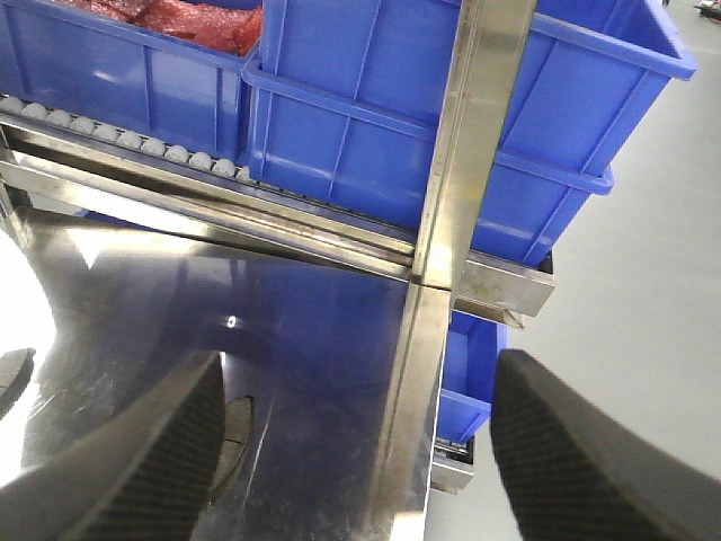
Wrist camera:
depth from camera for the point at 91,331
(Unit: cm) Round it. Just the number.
63
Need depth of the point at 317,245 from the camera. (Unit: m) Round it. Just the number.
0.76
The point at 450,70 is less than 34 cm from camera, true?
Nope.
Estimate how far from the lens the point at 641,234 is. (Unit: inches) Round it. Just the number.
79
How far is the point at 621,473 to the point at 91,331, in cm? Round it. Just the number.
65
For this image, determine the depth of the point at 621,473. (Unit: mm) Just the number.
73
